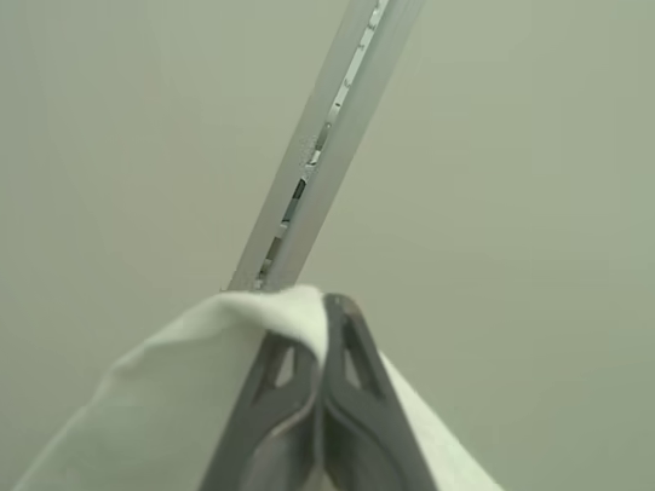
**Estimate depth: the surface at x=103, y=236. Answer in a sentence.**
It's 25 inches away.

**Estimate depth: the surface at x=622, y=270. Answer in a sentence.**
It's 35 inches away.

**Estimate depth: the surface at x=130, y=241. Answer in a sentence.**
It's 26 inches away.

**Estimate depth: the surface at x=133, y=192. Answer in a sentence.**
It's 25 inches away.

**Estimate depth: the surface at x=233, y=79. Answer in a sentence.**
It's 25 inches away.

